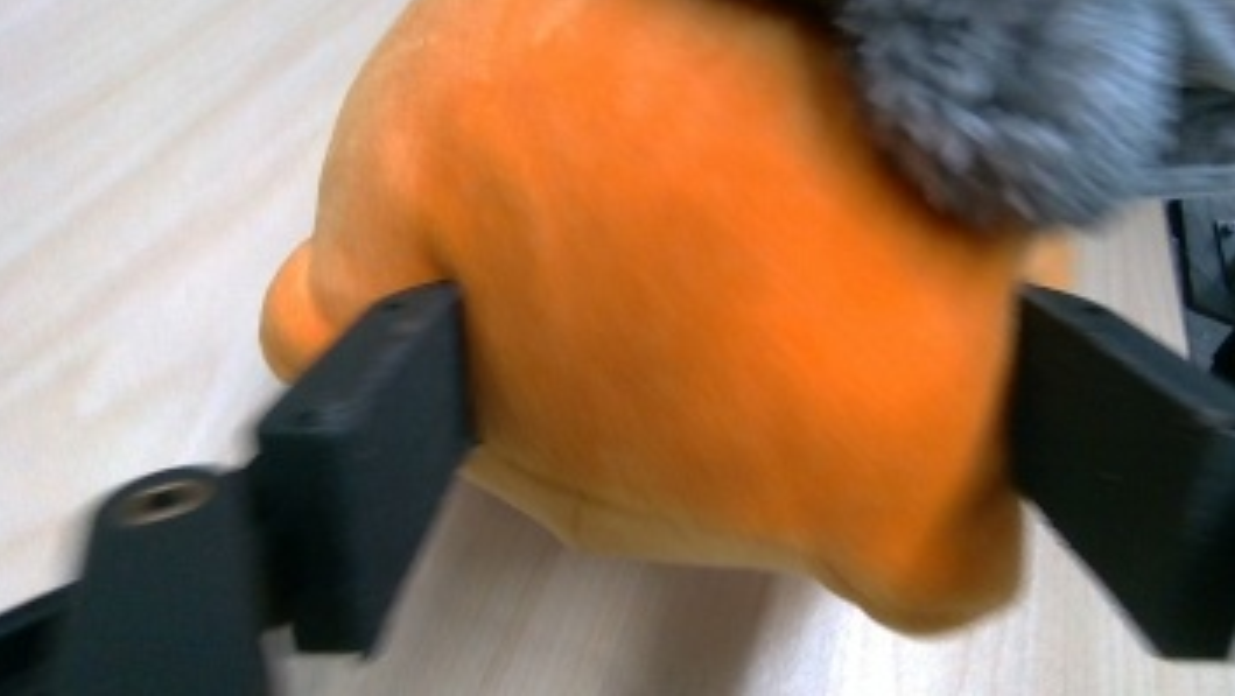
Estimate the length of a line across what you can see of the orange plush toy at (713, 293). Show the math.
True size ≈ 9.0 cm
Opposite edges: (347, 108), (1002, 440)
Size in the image = √((1002 - 347)² + (440 - 108)²) = 734 px
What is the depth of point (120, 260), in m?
0.180
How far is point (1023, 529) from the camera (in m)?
0.091
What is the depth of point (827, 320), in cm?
7.7
